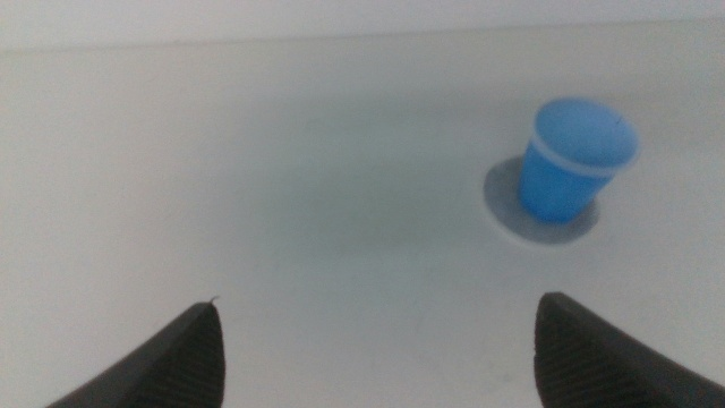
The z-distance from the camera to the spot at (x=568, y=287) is 36.0 cm.
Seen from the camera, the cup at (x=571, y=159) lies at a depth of 34.2 cm.
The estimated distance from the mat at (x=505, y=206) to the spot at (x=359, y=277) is 13.0 cm.
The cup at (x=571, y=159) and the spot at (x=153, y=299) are 29.6 cm apart.
